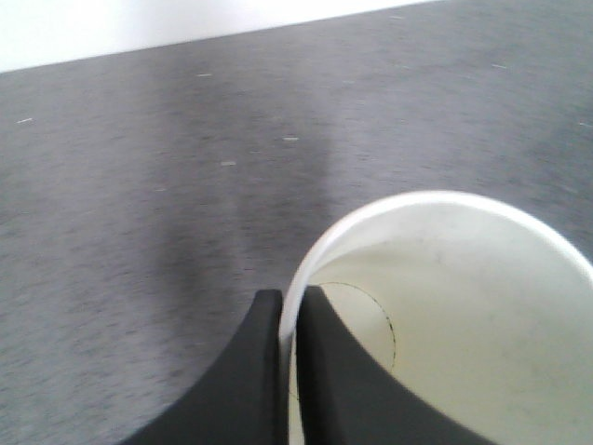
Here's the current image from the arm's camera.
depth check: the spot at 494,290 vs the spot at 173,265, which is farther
The spot at 173,265 is more distant.
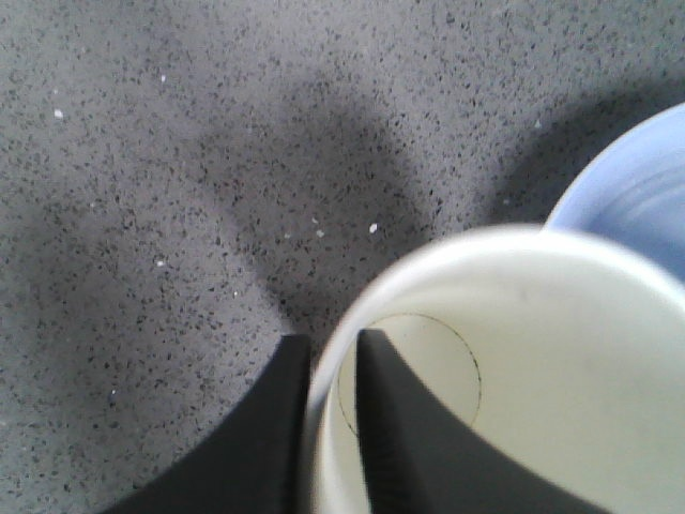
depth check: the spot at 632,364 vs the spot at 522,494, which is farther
The spot at 632,364 is more distant.
